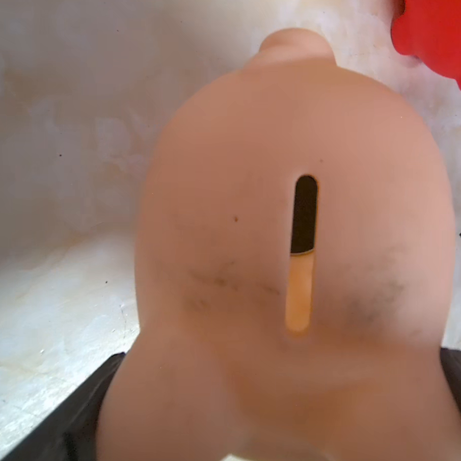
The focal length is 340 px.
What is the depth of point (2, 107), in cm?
12.2
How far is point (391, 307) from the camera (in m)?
0.074
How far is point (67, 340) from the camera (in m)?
0.136
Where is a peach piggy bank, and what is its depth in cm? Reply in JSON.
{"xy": [289, 142], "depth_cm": 7.3}
